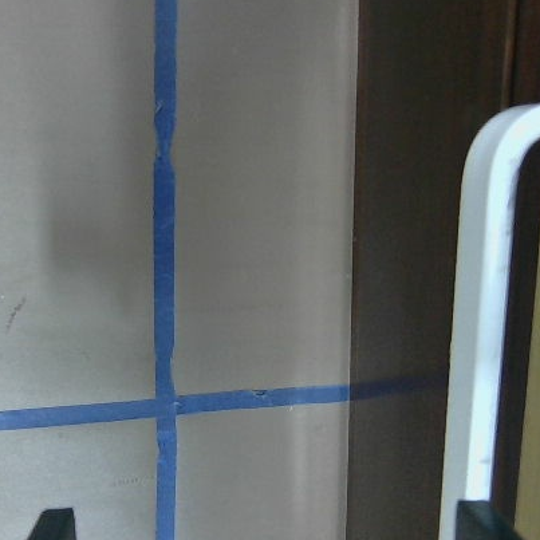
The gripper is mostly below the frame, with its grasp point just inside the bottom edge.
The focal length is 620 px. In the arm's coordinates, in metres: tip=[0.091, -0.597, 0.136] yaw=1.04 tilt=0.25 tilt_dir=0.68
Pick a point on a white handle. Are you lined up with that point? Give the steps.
White handle: pixel (501, 142)
Spot straight below the gripper: (164, 350)
Offset right in the picture ≈ 0.074 m
Offset up in the picture ≈ 0.093 m
Picture right, in the arm's axes = (cos(yaw), sin(yaw)) = (cos(1.04), sin(1.04)) = (0.506, 0.862)
Picture up, in the arm's axes = (-sin(yaw), cos(yaw)) = (-0.862, 0.506)
Move = offset right * picture right + offset up * picture up = 0.074 * (0.506, 0.862) + 0.093 * (-0.862, 0.506) = (-0.043, 0.111) m
New position = tip + move = (0.091, -0.597) + (-0.043, 0.111) = (0.048, -0.486) m
Length of the move = sqrt((-0.043)^2 + 0.111^2) = 0.119 m
Lined up (within 0.02 m)? 0.119 >= 0.02, so no
